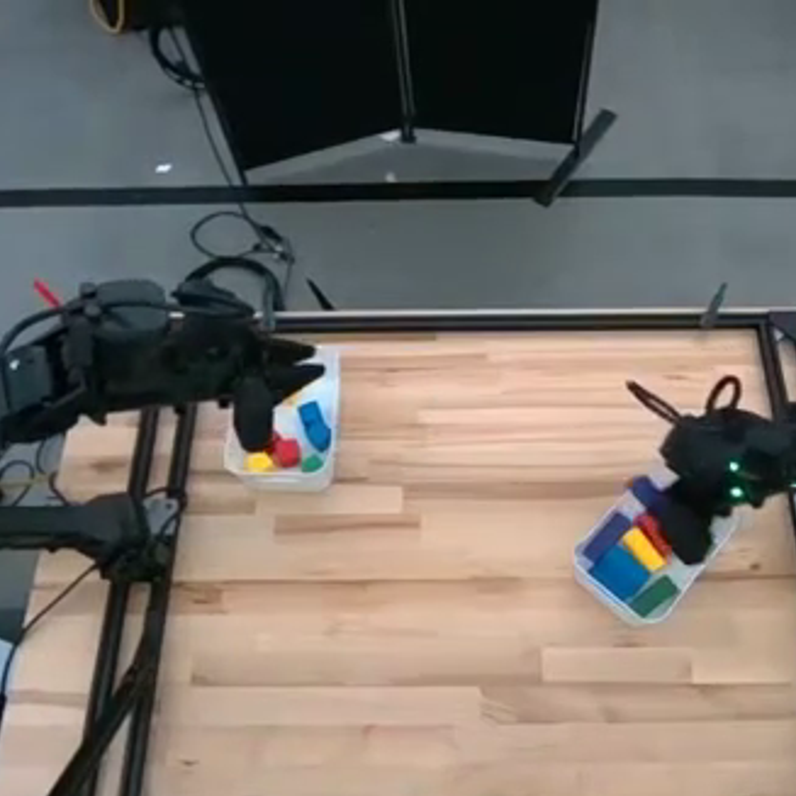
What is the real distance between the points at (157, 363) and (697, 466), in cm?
53.3
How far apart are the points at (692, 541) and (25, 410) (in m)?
0.623
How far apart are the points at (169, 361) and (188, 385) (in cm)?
2.7
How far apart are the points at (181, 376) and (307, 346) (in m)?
0.135
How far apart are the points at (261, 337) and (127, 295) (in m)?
0.155
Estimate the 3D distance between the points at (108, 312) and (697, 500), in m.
0.594
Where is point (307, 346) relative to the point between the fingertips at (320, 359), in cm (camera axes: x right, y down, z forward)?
-1.3, -1.2, 0.2
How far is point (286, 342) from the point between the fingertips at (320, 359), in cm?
3.7
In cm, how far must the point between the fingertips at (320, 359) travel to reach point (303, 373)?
3.9
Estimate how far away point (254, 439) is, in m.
0.687
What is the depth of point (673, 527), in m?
0.785
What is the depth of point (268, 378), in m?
0.703
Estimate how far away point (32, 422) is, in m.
0.638
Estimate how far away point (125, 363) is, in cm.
63.6
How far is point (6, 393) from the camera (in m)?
0.636
